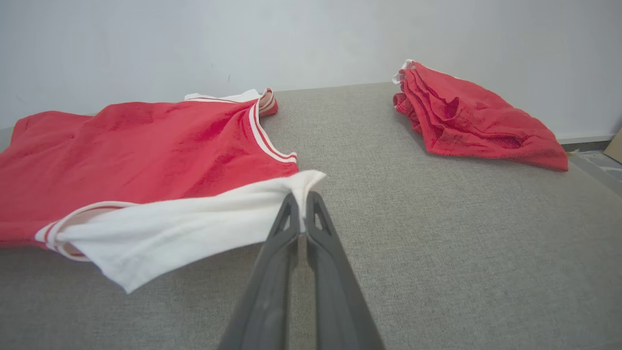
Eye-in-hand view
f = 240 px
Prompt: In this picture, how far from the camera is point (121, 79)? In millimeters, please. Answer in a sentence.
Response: Along the camera's viewing axis, point (121, 79) is 600 mm out.

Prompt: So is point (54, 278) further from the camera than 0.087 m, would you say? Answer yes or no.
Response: yes

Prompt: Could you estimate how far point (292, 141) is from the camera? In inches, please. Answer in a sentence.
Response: The camera sees point (292, 141) at a depth of 11.3 in.

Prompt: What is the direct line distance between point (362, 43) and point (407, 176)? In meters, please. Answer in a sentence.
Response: The actual distance between point (362, 43) and point (407, 176) is close to 0.512 m.

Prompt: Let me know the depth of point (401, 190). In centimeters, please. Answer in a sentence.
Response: The distance from the camera to point (401, 190) is 22.1 cm.

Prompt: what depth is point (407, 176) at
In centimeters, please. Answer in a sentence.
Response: The distance from the camera to point (407, 176) is 23.4 cm.

